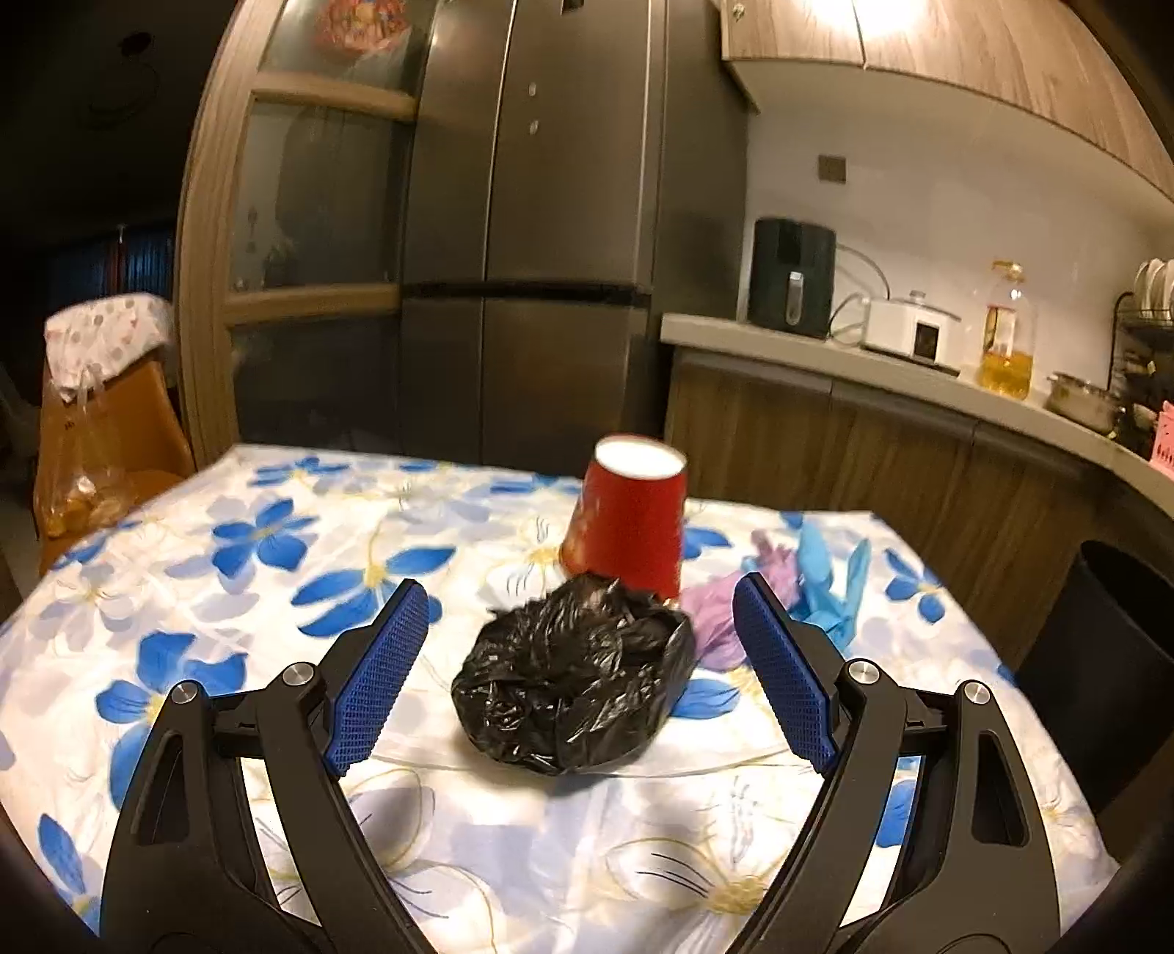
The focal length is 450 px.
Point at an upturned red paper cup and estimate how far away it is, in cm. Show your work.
Pixel: (632, 514)
Endpoints: (579, 498), (682, 526)
Apparent size = sqrt((682 - 579)^2 + (526 - 498)^2) = 107 px
Actual size ≈ 5.9 cm
Depth = focal length * actual size / apparent size = 450 * 5.9 / 107 = 24.8 cm
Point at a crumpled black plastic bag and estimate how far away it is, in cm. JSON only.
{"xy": [575, 679], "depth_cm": 14.2}
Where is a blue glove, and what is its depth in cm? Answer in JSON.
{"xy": [828, 581], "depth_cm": 21.0}
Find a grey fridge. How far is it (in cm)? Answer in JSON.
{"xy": [530, 219], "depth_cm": 79.0}
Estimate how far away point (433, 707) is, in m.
0.168
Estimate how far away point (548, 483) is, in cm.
42.1
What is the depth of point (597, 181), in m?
0.692
